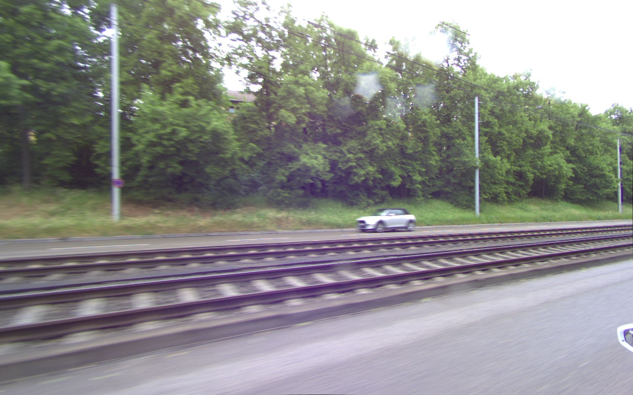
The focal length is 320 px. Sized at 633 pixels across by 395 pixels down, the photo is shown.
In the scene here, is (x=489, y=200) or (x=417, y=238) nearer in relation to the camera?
(x=417, y=238)

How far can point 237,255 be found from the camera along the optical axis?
8.49m

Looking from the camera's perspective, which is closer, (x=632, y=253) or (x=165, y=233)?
(x=632, y=253)

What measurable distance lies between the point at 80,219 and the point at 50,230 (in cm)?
116

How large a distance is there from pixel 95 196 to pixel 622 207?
68.6 m

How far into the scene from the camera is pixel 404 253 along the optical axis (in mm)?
9450

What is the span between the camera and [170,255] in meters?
7.69

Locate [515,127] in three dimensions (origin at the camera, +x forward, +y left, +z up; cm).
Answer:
(3601, -2175, 774)

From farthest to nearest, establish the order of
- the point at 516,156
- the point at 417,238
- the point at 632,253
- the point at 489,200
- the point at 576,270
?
the point at 516,156 > the point at 489,200 > the point at 417,238 > the point at 632,253 > the point at 576,270

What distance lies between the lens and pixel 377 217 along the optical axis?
19429mm

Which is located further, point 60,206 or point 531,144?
point 531,144

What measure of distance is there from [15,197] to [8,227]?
335 cm

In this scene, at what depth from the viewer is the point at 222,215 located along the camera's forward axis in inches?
710

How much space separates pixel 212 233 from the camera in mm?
16698

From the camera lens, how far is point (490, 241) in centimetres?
1224

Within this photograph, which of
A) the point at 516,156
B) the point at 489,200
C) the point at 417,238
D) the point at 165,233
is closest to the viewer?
the point at 417,238

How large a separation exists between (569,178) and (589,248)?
46.4 m

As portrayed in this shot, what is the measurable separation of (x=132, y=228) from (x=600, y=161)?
58353mm

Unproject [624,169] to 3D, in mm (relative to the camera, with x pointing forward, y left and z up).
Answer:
(54786, -51652, 4885)

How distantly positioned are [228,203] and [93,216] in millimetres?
7028

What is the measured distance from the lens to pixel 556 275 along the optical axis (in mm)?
6810

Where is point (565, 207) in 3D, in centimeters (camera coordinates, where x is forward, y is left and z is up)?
(3980, -3026, -96)

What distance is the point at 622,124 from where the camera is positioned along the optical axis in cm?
5896
